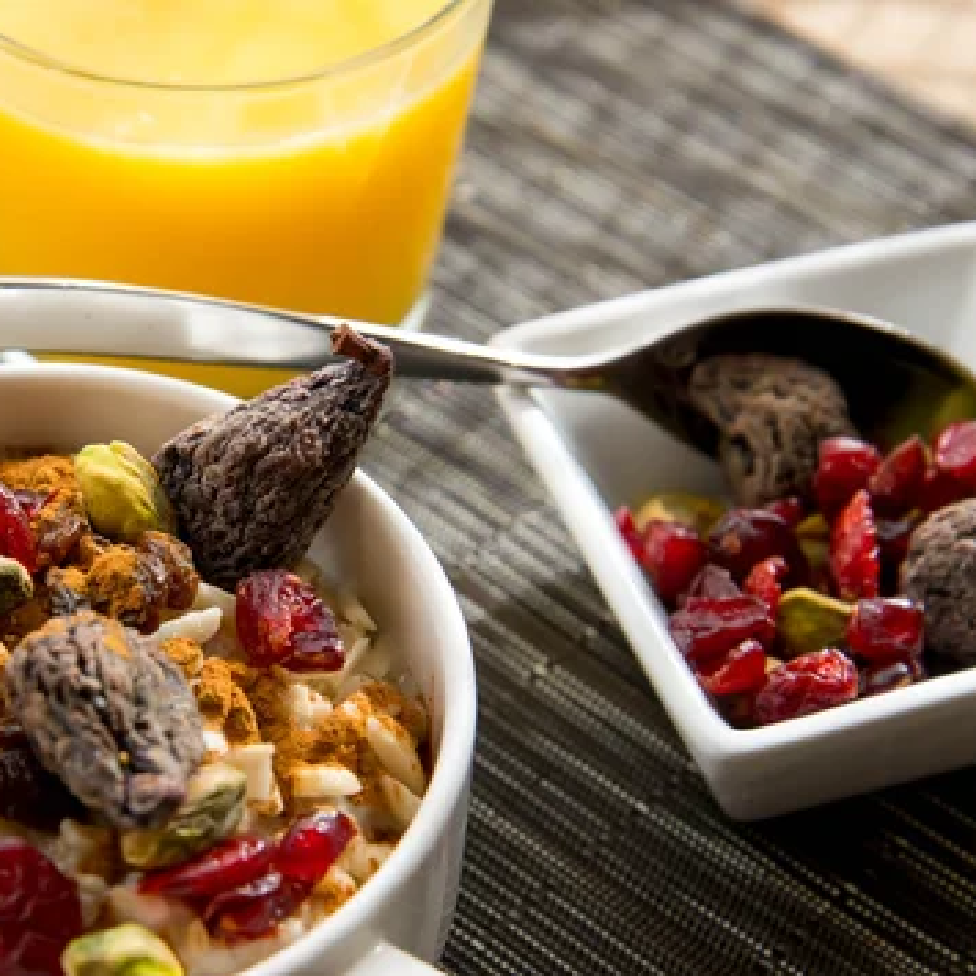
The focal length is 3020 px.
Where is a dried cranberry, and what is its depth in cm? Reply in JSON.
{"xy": [6, 911], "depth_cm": 34.1}
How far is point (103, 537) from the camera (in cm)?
38.5
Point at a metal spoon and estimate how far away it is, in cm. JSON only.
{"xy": [625, 375], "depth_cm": 47.3}
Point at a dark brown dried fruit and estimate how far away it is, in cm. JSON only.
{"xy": [273, 463], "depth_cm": 38.0}
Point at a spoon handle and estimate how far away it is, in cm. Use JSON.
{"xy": [210, 331], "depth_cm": 44.7}
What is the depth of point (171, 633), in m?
0.374
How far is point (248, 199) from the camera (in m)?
0.470
